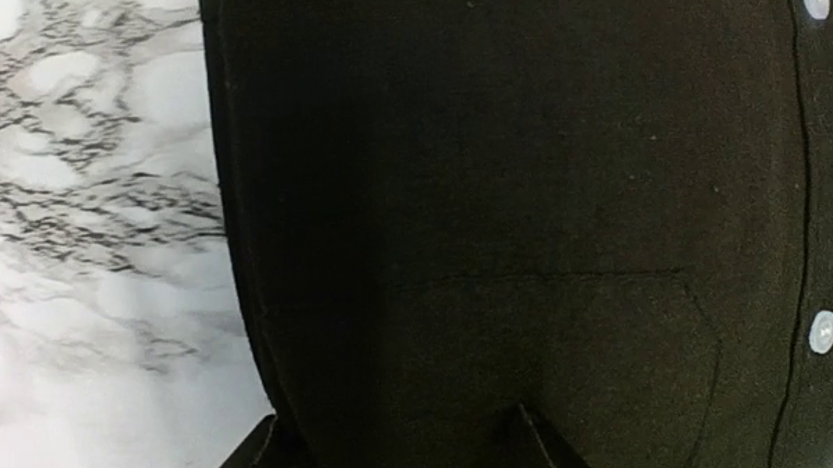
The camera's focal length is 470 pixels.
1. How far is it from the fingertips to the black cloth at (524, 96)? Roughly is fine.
It measures 3 inches.
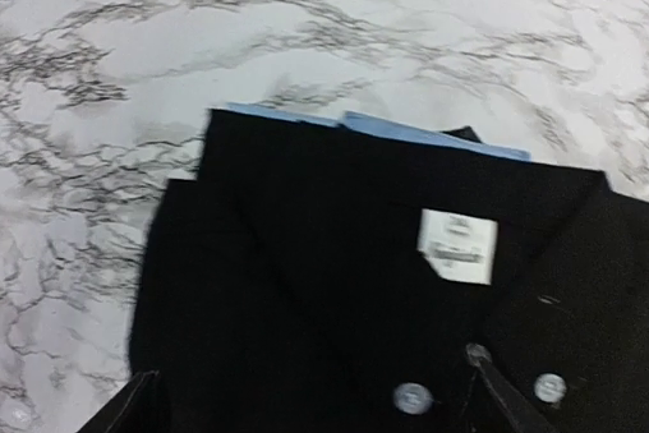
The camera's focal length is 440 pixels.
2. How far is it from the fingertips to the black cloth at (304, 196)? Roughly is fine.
It measures 4 inches.
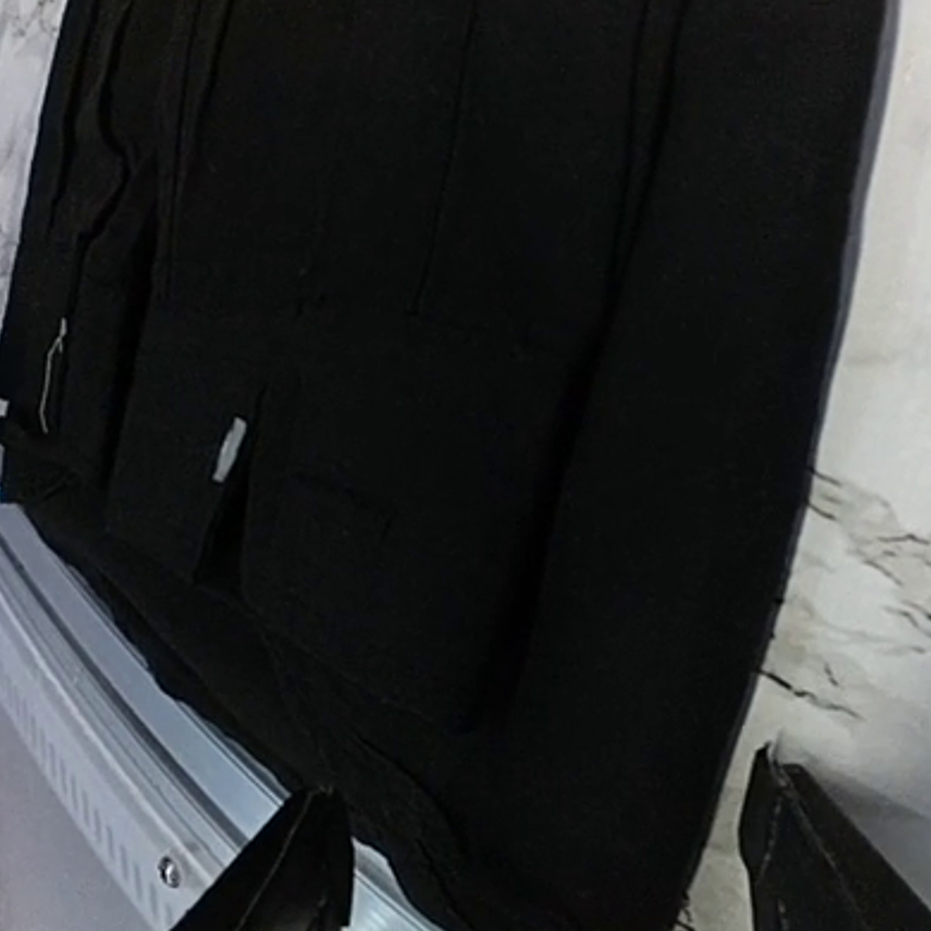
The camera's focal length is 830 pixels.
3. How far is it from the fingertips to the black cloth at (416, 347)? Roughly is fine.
It measures 3 inches.
